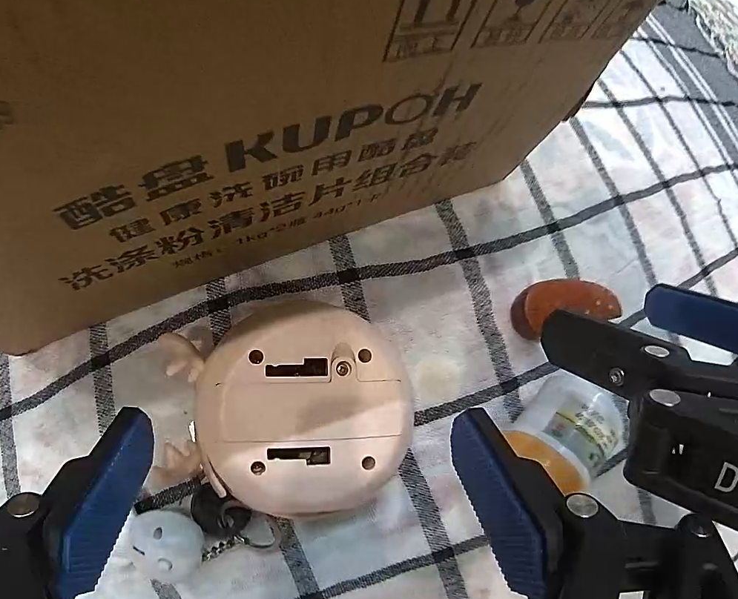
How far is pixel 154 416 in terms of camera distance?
0.153 metres

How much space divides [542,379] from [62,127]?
188mm

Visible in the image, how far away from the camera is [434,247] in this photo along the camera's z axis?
0.191 metres

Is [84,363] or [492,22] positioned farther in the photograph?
[84,363]

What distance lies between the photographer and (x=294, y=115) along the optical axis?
3.37 inches

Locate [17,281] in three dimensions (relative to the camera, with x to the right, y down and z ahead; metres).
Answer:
(-0.090, -0.005, 0.092)

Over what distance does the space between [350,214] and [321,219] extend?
0.012 meters

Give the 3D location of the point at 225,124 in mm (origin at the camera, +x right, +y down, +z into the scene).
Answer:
(-26, -33, 78)

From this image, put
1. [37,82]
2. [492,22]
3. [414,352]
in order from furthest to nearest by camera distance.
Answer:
1. [414,352]
2. [492,22]
3. [37,82]

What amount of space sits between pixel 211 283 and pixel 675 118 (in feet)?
1.060

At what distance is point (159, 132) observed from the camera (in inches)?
2.80

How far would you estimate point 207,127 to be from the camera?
7.7 centimetres

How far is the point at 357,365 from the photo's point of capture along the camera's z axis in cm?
13.9

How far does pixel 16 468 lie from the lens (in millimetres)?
134

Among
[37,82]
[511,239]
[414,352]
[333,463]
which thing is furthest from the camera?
[511,239]

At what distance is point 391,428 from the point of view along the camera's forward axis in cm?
13.8

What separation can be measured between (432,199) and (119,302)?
0.419 ft

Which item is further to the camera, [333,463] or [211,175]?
[333,463]

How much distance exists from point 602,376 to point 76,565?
0.132 metres

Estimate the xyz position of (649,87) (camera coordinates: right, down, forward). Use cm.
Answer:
(20.9, -14.8, 25.9)

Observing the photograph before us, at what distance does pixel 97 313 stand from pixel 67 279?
0.131 ft

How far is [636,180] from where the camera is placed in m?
0.227
